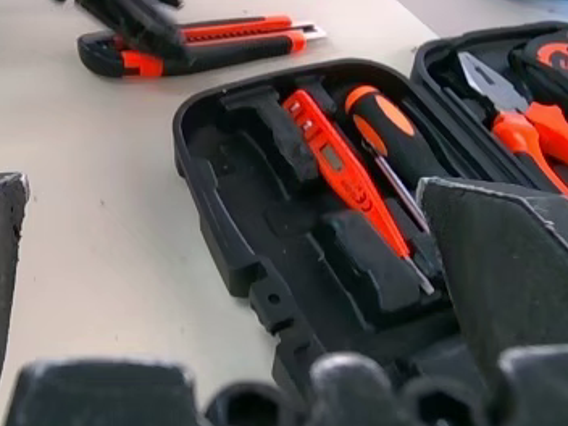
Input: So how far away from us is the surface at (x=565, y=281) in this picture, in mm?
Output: Roughly 73 millimetres.
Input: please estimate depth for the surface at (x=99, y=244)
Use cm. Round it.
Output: Roughly 27 centimetres.
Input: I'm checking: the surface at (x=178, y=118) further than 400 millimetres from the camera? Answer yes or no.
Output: No.
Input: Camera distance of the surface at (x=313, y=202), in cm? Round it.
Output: Roughly 30 centimetres.
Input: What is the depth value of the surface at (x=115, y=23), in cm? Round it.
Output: Roughly 31 centimetres.
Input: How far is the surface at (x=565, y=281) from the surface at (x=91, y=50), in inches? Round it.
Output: Roughly 12 inches.
